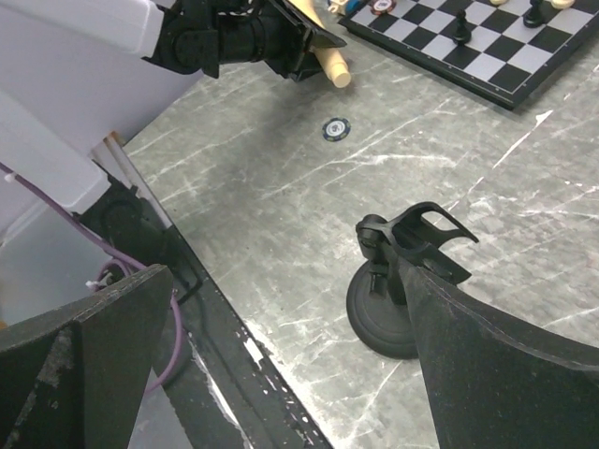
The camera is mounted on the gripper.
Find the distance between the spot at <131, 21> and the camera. Around 38.7 cm.
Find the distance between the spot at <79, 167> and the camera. Around 42.1 cm.
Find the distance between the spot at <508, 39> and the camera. Around 50.5 cm.
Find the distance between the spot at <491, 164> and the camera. Around 46.2 cm.
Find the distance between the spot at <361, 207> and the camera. Around 49.6 cm.
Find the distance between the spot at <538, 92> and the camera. Around 48.2 cm.
